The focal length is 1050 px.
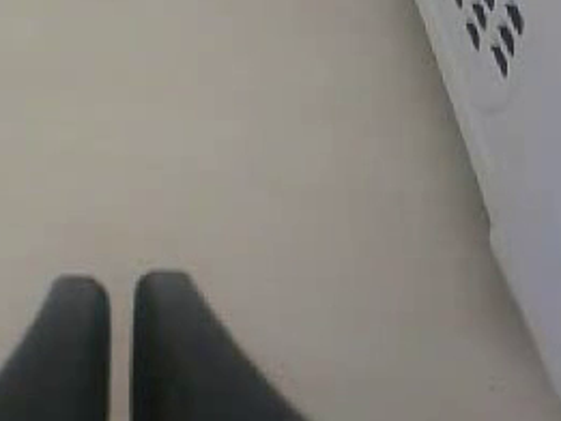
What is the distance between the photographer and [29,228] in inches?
15.12

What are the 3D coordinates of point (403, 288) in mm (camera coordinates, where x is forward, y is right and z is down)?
(397, 43, 28)

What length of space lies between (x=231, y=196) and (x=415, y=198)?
0.251ft

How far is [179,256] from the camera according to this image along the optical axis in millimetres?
388

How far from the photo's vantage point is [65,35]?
0.504 meters

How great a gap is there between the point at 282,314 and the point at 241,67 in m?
0.170

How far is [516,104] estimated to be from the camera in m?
0.401

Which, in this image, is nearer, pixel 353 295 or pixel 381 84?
pixel 353 295

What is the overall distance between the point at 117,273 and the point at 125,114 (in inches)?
4.09

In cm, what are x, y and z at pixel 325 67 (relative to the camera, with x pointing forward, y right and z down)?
(52.1, 2.2, -7.0)

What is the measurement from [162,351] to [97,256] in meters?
0.288

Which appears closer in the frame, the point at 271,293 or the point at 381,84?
the point at 271,293

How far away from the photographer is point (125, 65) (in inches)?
19.26

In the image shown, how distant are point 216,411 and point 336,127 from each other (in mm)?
395

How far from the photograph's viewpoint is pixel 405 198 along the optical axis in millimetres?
443

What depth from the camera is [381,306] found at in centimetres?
38.8

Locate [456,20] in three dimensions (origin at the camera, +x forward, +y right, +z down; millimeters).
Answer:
(481, 77, -85)

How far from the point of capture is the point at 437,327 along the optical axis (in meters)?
0.384

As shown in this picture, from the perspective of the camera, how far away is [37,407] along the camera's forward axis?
85 mm

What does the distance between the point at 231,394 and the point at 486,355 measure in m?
0.299
